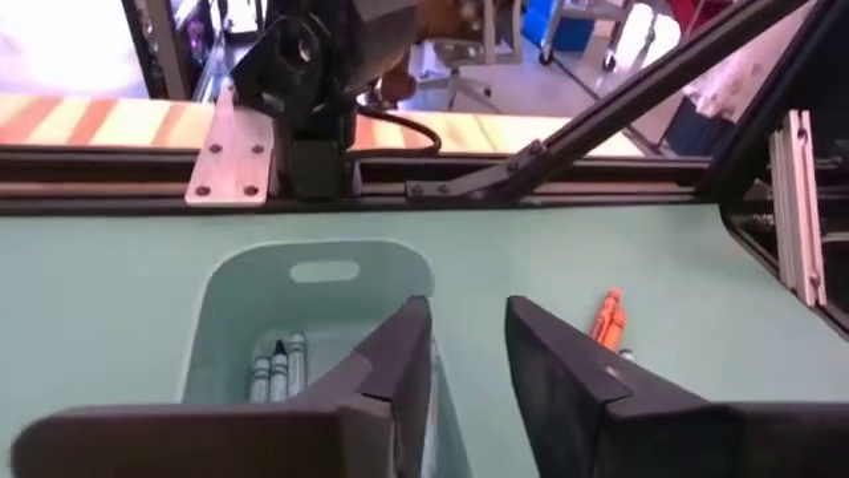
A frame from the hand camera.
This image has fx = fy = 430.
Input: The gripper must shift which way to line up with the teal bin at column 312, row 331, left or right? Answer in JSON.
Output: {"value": "left"}
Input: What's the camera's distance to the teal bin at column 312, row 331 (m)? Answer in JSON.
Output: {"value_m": 0.239}
